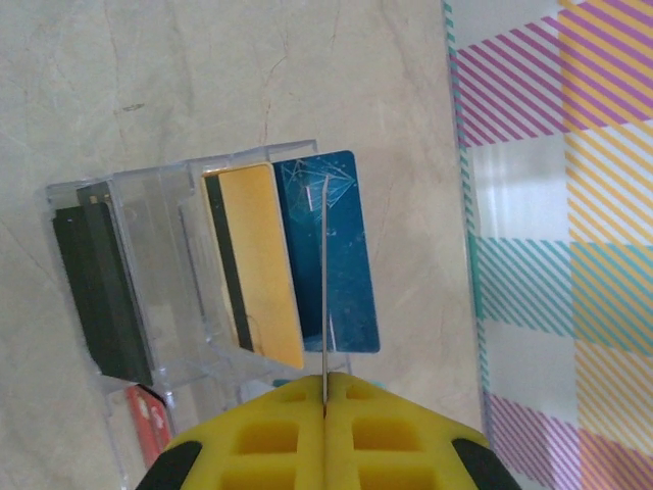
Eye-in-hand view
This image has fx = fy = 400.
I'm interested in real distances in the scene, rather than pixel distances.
Distance between the spot at pixel (499, 365) and the spot at pixel (570, 219) please
Round it.
7 inches
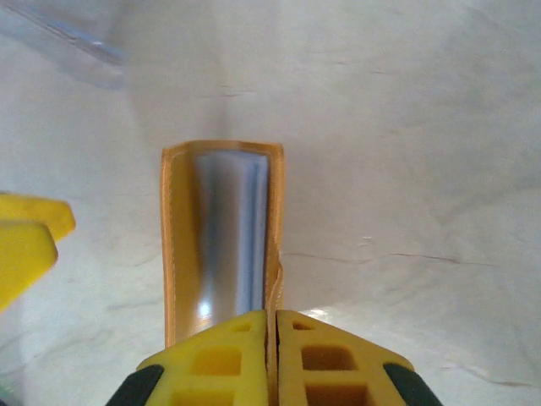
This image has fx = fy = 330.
Distance between the spot at pixel (46, 349) and the spot at pixel (489, 154) please
Round it.
15 inches
